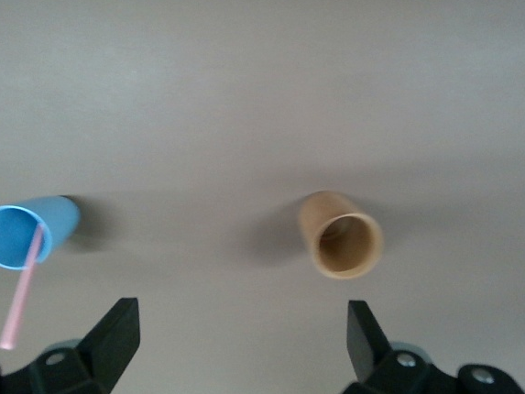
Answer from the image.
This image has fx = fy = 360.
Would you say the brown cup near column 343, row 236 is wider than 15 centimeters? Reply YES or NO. NO
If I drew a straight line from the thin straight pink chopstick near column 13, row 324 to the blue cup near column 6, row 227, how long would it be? My estimate is 144 millimeters.
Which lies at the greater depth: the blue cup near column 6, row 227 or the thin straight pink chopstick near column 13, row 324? The blue cup is further.
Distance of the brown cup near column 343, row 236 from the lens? Approximately 514 millimeters.
